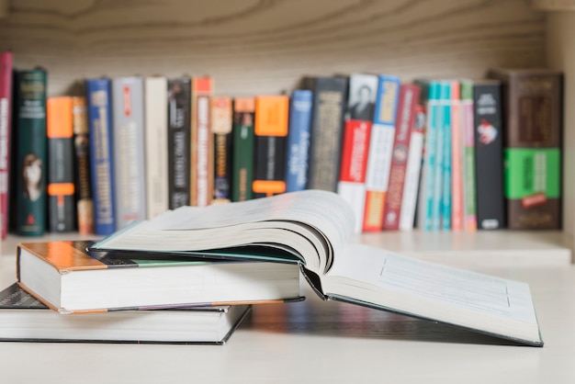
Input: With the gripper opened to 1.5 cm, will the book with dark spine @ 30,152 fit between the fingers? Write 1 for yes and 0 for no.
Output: 0
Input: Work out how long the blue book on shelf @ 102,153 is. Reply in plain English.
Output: 18 cm or so.
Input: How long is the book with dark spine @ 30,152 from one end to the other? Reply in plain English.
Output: It measures roughly 19 cm.
